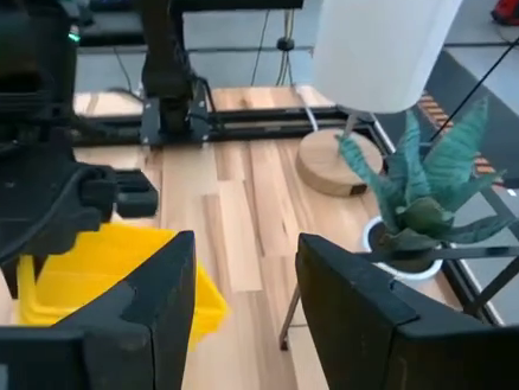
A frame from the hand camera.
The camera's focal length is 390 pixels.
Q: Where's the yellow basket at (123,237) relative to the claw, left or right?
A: Left.
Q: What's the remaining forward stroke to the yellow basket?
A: 228 mm.
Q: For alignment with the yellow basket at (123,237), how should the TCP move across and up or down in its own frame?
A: Left: 97 mm, then down: 126 mm.
